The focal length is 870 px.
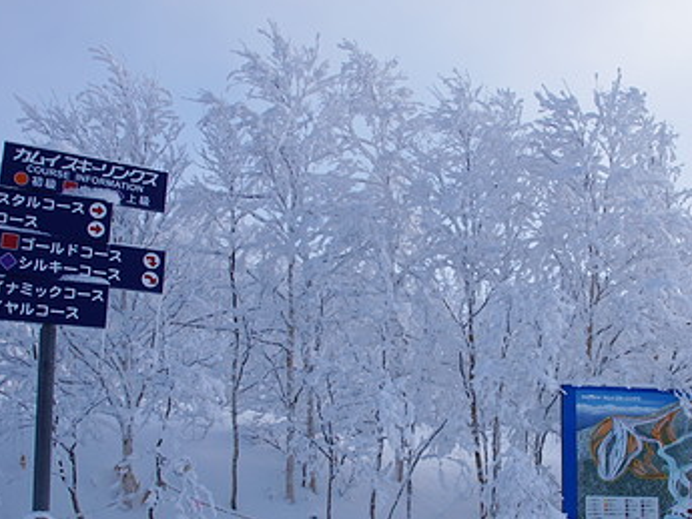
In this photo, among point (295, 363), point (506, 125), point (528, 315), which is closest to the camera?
point (528, 315)

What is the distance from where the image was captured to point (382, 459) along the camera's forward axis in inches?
658

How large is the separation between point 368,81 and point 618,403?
30.7 feet

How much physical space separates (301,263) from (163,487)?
232 inches

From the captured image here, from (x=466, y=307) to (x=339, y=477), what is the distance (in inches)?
165

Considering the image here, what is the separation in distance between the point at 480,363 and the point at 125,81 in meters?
9.40

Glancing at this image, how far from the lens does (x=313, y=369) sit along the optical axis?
675 inches

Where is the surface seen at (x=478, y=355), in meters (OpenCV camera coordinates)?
(2.57, 1.87, 16.67)

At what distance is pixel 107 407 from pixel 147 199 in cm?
512

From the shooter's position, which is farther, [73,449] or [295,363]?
[295,363]

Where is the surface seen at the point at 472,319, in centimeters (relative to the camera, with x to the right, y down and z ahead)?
(249, 118, 1695)

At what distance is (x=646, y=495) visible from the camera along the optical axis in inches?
580

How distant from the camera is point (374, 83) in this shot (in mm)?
20052

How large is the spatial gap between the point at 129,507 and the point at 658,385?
1091 cm

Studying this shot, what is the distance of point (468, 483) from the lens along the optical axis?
17218 millimetres

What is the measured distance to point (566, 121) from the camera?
58.0 ft

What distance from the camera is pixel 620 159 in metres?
17.4

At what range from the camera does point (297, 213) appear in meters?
19.0

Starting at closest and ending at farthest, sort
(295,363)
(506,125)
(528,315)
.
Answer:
1. (528,315)
2. (506,125)
3. (295,363)

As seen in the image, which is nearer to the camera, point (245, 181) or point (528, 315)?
point (528, 315)

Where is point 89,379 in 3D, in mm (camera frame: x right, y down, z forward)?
(-4832, 2317, 17271)

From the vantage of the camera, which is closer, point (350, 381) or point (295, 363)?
point (350, 381)

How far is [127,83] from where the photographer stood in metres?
19.0
